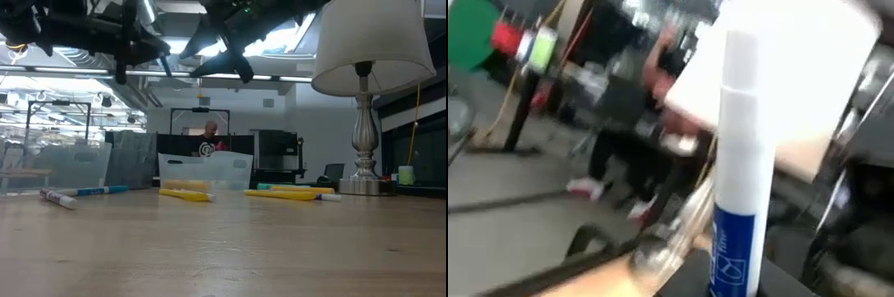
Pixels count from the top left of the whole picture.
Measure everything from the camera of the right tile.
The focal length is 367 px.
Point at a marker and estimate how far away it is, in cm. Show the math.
Position in the image: (731, 209)
Edge pixels: (714, 215), (766, 217)
Size in the image = √((766 - 714)² + (217 - 215)²) = 52 px
Actual size ≈ 1.0 cm
Distance = focal length × actual size / size in the image = 367 × 1.0 / 52 = 7.1 cm
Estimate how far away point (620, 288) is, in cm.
57.1
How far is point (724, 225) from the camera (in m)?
0.073
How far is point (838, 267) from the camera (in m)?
0.206
